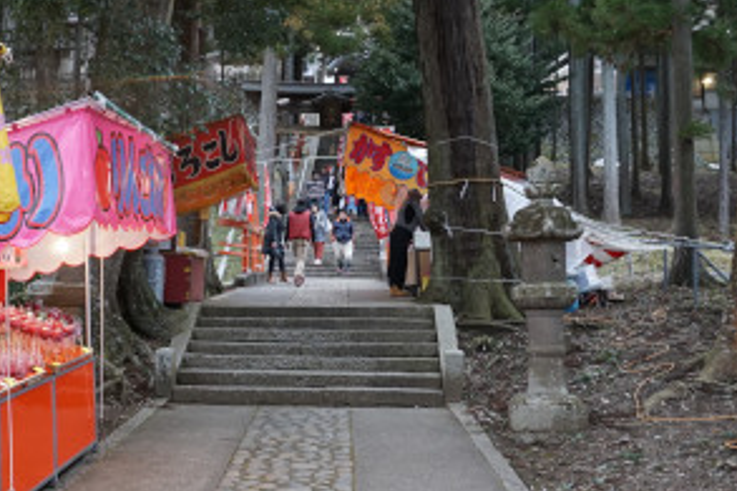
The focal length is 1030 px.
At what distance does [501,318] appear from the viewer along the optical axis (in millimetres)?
15815

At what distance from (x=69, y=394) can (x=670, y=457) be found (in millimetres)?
5280

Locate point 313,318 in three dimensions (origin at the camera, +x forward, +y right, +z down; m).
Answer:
(15.10, -0.83, 1.06)

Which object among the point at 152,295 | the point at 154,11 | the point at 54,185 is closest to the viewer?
the point at 54,185

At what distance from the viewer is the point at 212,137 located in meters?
13.3

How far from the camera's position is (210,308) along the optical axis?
15495 mm

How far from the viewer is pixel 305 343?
14165 millimetres

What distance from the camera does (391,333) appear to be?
47.8 ft

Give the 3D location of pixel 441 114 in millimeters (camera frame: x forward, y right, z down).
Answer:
(16296, 1096, -2038)

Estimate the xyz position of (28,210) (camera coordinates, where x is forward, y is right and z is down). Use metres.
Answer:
(7.06, -2.39, -0.25)

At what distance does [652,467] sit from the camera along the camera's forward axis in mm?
9199

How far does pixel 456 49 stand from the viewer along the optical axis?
1616 cm

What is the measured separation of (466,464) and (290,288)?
12.1m

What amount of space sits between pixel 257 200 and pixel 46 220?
17.2 m

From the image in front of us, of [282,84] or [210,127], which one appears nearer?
[210,127]

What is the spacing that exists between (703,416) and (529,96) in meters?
23.0

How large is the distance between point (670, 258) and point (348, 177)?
587 centimetres

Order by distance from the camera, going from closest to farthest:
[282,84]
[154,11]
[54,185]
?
1. [54,185]
2. [154,11]
3. [282,84]

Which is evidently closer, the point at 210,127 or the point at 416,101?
the point at 210,127

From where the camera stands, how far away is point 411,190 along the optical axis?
18896 millimetres

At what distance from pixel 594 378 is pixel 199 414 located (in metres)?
4.76

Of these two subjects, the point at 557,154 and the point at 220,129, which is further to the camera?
the point at 557,154

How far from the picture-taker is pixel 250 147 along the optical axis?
13.8m
